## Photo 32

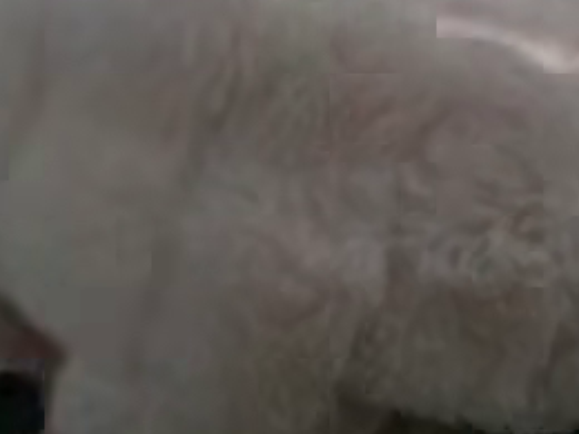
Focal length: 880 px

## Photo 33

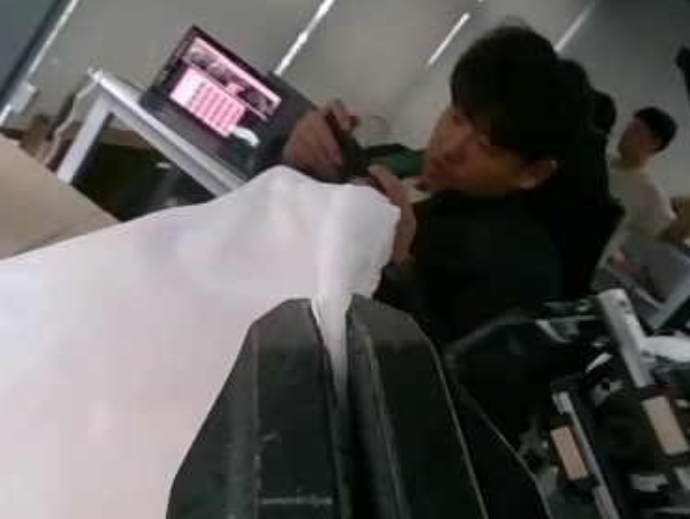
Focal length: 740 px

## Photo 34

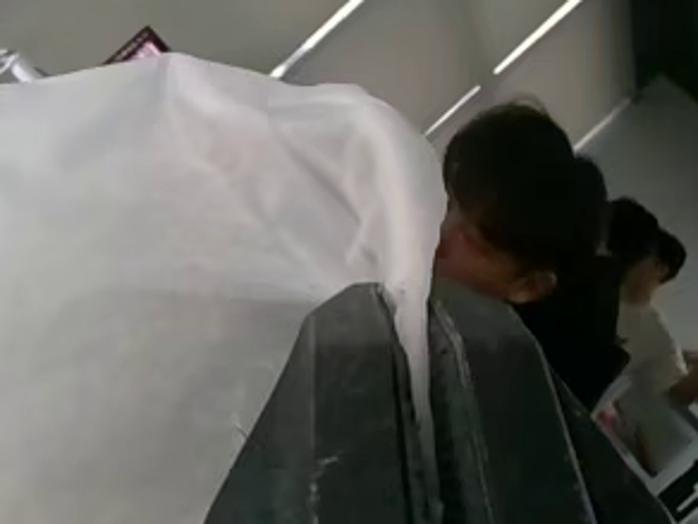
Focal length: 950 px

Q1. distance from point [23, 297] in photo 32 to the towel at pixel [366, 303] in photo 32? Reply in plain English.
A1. It comes to 3.0 centimetres.

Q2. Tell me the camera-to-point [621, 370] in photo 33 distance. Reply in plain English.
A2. Approximately 25.6 centimetres.

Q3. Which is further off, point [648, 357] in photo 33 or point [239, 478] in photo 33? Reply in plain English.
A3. I'd go with point [648, 357] in photo 33.

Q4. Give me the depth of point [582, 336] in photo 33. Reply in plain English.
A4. Its depth is about 26.6 centimetres.

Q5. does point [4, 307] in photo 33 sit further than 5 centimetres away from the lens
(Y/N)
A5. Y.

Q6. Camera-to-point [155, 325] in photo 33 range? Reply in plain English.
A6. The depth is 11.0 centimetres.

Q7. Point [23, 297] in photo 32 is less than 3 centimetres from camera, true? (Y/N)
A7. N.

